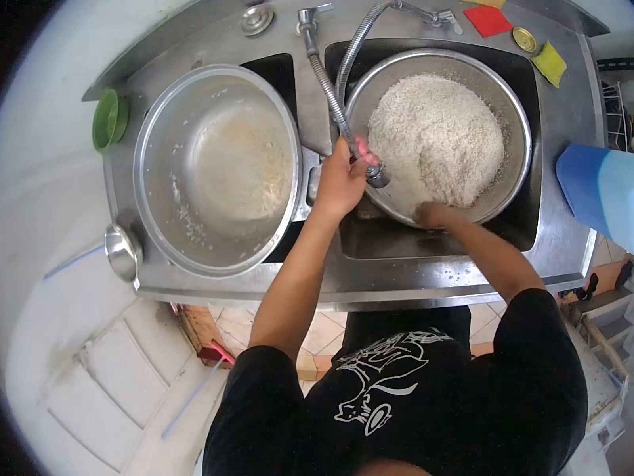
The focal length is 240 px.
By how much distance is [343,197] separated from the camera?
33.9 centimetres

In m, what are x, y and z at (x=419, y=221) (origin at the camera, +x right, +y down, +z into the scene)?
(0.269, -0.045, 0.603)

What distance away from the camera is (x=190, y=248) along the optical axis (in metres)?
0.619

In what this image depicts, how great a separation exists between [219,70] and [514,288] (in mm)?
678

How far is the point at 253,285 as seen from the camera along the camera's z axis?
0.578 meters

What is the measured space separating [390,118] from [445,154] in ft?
0.576

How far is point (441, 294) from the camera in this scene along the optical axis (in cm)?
48.0

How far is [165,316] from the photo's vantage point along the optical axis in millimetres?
1687

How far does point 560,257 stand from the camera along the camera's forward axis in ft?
1.248

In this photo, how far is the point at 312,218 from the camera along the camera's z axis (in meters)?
0.352

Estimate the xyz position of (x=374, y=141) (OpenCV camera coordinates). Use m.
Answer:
(0.154, -0.269, 0.627)

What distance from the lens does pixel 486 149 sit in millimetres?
486

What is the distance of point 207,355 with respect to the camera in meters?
2.053

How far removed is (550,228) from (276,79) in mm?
694

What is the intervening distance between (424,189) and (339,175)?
1.391ft

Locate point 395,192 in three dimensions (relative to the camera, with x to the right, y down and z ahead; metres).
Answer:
(0.215, -0.127, 0.648)
